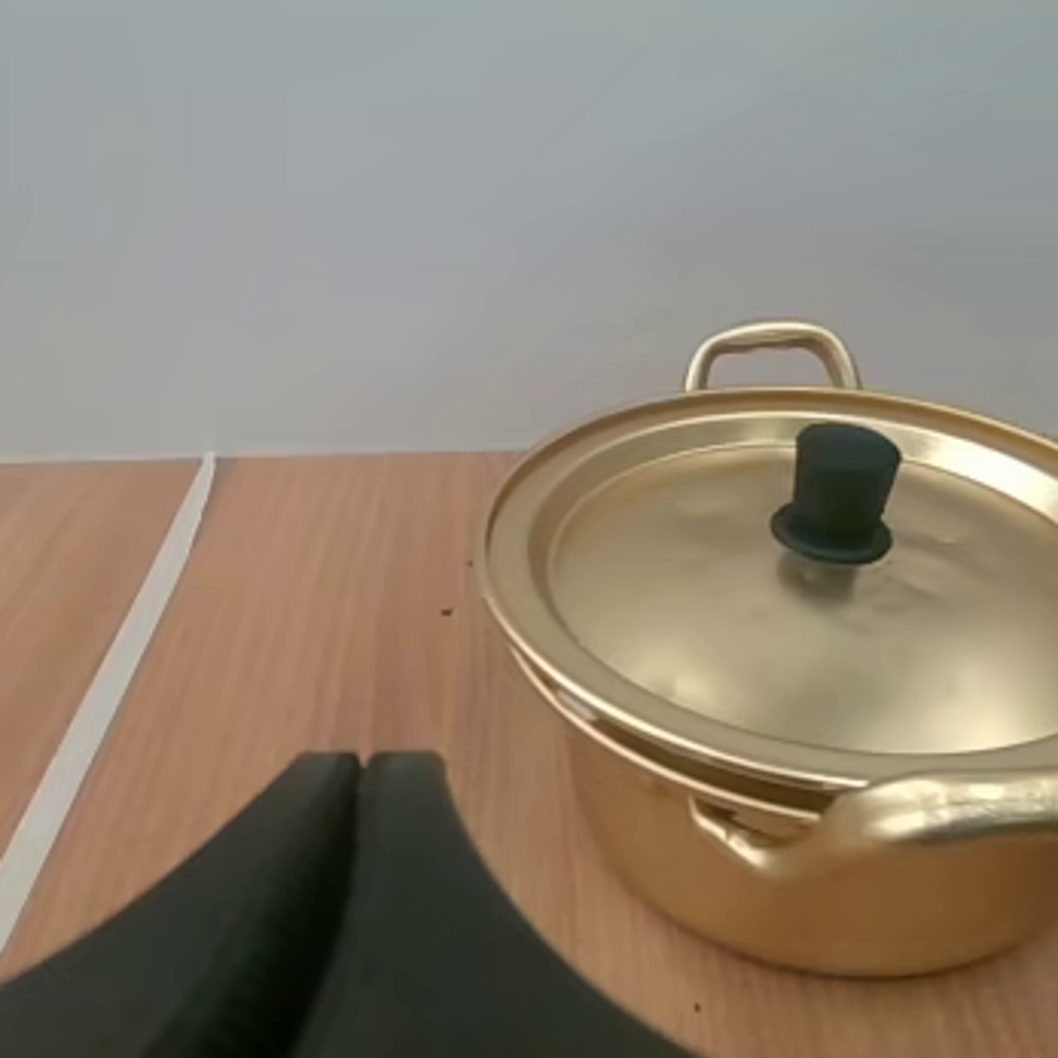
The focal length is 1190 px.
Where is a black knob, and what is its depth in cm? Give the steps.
Position in the image: (843, 464)
Edge pixels: (828, 562), (844, 426)
Size in the image = sqrt((844 - 828)**2 + (562 - 426)**2) = 137 px
True size ~ 3.2 cm
Distance from the camera = focal length * true size / size in the image = 1190 * 3.2 / 137 = 27.8 cm
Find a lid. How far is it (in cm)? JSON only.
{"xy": [843, 586], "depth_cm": 26.6}
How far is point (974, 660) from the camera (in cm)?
24.6
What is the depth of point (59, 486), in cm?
49.3
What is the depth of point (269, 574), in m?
0.427
